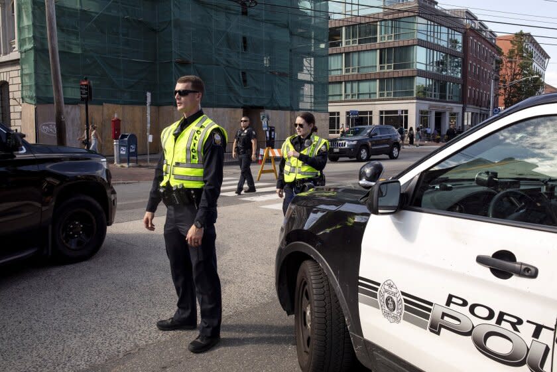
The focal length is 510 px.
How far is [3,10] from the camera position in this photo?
26281 mm

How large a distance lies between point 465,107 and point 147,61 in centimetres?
4501

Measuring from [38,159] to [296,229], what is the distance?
3.38 metres

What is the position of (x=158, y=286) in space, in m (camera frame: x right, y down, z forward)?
(-1.21, 1.01, 5.12)

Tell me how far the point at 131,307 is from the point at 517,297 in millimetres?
3552

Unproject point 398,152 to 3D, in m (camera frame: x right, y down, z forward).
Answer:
(6.46, -1.81, 27.41)

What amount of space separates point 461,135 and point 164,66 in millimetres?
26403

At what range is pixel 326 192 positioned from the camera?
361 cm

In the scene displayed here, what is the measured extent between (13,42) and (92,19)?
4660 millimetres

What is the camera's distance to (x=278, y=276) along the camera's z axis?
11.8ft

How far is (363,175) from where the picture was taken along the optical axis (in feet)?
12.0

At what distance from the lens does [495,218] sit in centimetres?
209

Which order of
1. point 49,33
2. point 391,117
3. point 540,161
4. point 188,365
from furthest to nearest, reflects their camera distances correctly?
point 391,117 > point 49,33 > point 188,365 > point 540,161

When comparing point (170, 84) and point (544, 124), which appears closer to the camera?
point (544, 124)

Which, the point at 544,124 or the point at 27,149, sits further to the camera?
the point at 27,149

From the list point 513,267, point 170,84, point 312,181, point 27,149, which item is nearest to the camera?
point 513,267

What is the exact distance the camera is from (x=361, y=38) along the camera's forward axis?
54.5 m

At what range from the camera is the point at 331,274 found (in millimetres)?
2863

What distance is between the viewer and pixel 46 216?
17.7 ft

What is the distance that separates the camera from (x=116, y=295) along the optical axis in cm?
483

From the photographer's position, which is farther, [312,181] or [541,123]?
[312,181]

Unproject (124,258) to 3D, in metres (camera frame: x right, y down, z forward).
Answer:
(-1.89, 0.89, 6.21)

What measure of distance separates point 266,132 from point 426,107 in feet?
96.5
